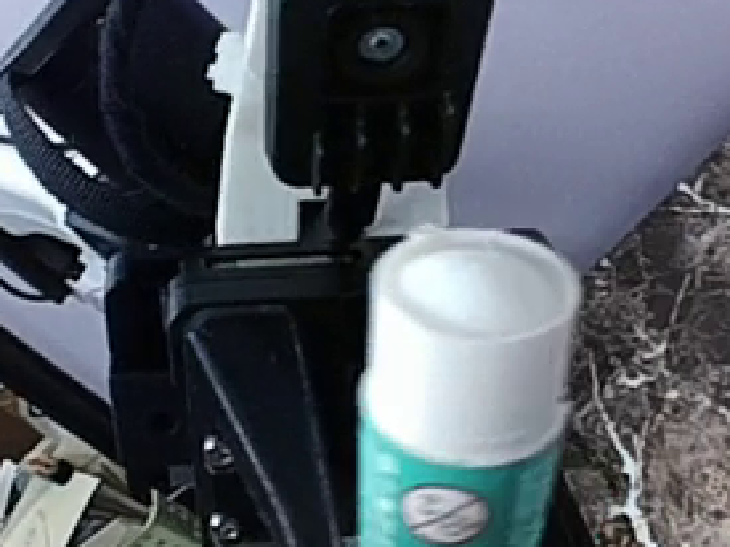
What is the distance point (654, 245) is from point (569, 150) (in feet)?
0.332

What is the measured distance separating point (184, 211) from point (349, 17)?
0.105 metres

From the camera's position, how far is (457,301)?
9.2cm

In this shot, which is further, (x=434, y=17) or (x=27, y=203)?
(x=27, y=203)

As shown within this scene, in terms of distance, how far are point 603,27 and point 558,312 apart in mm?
610

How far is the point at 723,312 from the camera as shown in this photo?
56.6 cm

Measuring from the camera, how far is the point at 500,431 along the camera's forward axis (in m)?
0.095

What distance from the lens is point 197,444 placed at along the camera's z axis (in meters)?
0.180

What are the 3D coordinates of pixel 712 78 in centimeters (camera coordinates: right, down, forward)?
(27.9, -15.0, 68.0)

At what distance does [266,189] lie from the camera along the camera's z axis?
0.635 ft

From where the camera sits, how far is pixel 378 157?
164mm

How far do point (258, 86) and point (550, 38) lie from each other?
20.36 inches

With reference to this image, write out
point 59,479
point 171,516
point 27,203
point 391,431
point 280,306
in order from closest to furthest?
point 391,431 → point 280,306 → point 27,203 → point 171,516 → point 59,479

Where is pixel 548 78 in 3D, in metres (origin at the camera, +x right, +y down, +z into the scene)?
(0.138, -0.145, 0.663)

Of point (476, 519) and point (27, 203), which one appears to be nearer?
point (476, 519)

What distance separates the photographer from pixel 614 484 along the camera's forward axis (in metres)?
0.548

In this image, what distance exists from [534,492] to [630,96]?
2.054 feet

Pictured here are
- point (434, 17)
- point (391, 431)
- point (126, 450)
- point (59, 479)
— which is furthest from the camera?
point (59, 479)

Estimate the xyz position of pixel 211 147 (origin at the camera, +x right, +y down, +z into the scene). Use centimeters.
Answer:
(-4.1, -3.3, 23.7)

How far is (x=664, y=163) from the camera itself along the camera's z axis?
708 mm

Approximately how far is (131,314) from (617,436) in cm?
44.7

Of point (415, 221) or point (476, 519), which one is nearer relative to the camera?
point (476, 519)

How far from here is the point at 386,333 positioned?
0.095 metres
